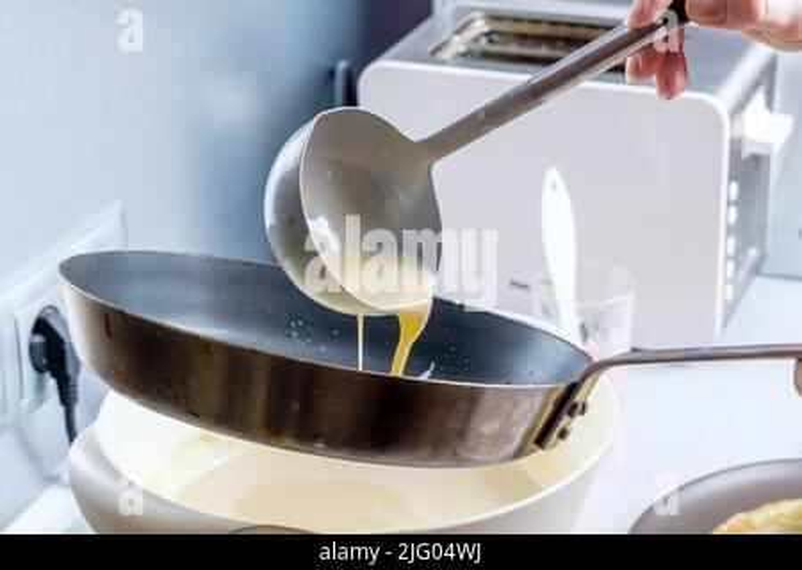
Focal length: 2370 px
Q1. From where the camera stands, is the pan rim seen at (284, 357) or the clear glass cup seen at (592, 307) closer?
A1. It looks like the pan rim is nearer.

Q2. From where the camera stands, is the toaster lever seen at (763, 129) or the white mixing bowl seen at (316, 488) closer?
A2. It looks like the white mixing bowl is nearer.

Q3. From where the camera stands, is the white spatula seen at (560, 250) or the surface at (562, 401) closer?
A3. It looks like the surface at (562, 401) is nearer.

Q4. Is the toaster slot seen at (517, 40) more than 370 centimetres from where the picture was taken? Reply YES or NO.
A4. NO

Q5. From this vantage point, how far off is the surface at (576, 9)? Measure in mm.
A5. Its depth is about 1631 millimetres.

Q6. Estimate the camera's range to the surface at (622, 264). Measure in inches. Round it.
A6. I'd say 59 inches.

